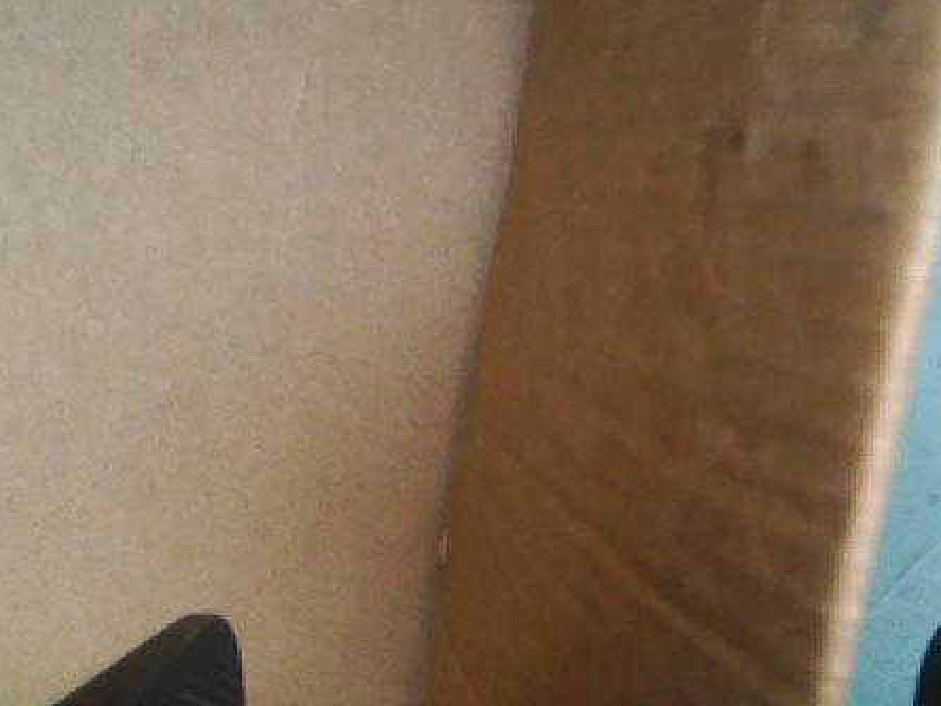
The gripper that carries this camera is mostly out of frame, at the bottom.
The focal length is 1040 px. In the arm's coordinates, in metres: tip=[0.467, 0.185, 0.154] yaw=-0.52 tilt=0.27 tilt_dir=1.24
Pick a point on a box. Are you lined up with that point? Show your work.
Box: at (210, 193)
Spot straight below the gripper: (591, 569)
Offset right in the image ≈ -0.064 m
Offset up in the image ≈ 0.062 m
Image right, in the arm's axes = (cos(yaw), sin(yaw)) = (cos(-0.52), sin(-0.52)) = (0.868, -0.497)
Image up, in the arm's axes = (-sin(yaw), cos(yaw)) = (0.497, 0.868)
Move = offset right · image right + offset up · image up = -0.064 · (0.868, -0.497) + 0.062 · (0.497, 0.868) = (-0.025, 0.086) m
Goal = tip + move = (0.467, 0.185) + (-0.025, 0.086) = (0.442, 0.271) m
Length of the move = √((-0.025)² + 0.086²) = 0.090 m
Lined up (within 0.02 m)? 0.090 ≥ 0.02, so no
